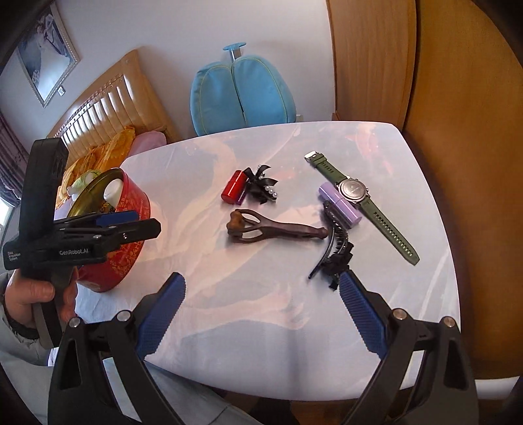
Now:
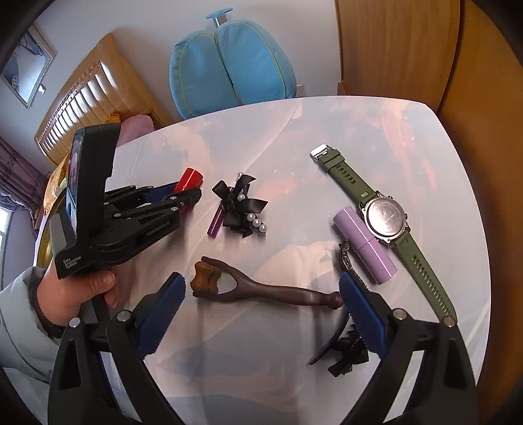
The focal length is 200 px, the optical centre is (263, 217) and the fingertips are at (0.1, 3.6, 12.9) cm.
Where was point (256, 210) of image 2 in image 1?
[270, 184]
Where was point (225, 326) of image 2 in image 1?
[247, 260]
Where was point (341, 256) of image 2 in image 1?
[325, 212]
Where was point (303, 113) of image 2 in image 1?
[301, 132]
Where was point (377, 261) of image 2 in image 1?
[347, 210]
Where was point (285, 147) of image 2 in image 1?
[288, 153]
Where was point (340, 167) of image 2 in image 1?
[324, 163]
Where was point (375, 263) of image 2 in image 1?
[347, 213]
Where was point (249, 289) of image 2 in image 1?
[268, 225]
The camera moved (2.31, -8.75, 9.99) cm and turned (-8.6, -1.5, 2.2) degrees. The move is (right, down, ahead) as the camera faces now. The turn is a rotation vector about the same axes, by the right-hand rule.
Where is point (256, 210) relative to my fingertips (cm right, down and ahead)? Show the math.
Match in image 1: (270, 184)
Lens distortion: small
With the camera's turn undone = (270, 184) rotated by (8.6, 1.5, -2.2) degrees = (274, 152)
Shift in y = 152 - 210 = -58 px
Pixels from centre = 152 - 217 = -65 px
Depth = (focal length * move down - pixels from centre * move ahead) / shift = (200 * (-8.75) - (-65) * 9.99) / (-58) = (-1750 - (-649.35)) / (-58) = -1100.65 / (-58) = 19.0 cm
Right of the camera = (x - centre x) * depth / focal length = (256 - 263) * 19.0 / 200 = -0.7 cm
Down from the camera = (y - centre y) * depth / focal length = (210 - 217) * 19.0 / 200 = -0.7 cm
Offset = (right, down, depth) - fingertips = (-0.7, -0.7, 19.0) - (0.1, 3.6, 12.9) = (-0.8, -4.3, 6.1) cm
Is that point where the fingertips would close? no
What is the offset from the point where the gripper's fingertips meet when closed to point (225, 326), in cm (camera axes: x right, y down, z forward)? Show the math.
Match in image 1: (247, 260)
Lens distortion: too large to triangulate
Depth ≈ 17.1 cm
Right of the camera ≈ -3.7 cm
Down from the camera ≈ 10.6 cm
Offset = (right, down, depth) - fingertips = (-3.7, 10.6, 17.1) - (0.1, 3.6, 12.9) = (-3.8, 7.0, 4.2) cm
Is that point where the fingertips would close? no
